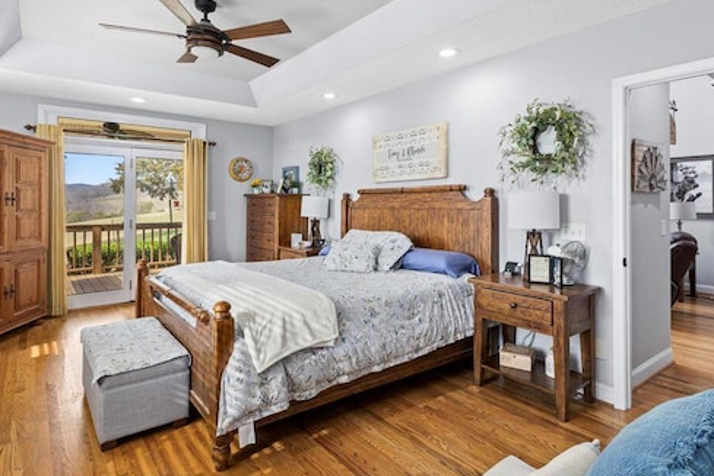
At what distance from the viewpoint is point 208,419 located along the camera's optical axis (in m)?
2.29

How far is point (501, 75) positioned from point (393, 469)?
290 cm

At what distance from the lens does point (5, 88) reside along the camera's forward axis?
427 centimetres

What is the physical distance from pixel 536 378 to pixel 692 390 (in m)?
1.13

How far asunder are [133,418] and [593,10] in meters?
3.61

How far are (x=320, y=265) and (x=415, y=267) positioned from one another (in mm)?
942

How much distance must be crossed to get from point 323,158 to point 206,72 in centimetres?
167

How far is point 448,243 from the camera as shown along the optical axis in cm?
381

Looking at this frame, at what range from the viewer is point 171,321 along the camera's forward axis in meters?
2.91

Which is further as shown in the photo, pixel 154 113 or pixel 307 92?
pixel 154 113

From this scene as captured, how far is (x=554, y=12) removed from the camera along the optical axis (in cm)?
259

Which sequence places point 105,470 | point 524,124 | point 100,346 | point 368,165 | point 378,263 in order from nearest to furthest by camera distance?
1. point 105,470
2. point 100,346
3. point 524,124
4. point 378,263
5. point 368,165

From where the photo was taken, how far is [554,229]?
10.2 ft

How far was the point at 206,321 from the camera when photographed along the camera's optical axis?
2.27 m

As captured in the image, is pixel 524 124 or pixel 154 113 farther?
pixel 154 113

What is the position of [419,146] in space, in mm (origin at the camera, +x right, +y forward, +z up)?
(612, 4080, 895)

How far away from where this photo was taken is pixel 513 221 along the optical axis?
9.80 feet

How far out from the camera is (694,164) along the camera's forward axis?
606 cm

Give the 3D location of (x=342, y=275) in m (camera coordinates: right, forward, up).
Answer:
(-0.12, 3.54, -0.30)

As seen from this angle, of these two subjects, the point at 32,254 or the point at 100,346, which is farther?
the point at 32,254

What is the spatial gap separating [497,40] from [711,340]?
3.49 metres

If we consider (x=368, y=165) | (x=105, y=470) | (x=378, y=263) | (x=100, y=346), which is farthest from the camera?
(x=368, y=165)

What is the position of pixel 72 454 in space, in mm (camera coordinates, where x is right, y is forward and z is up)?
(-1476, 2265, -1117)
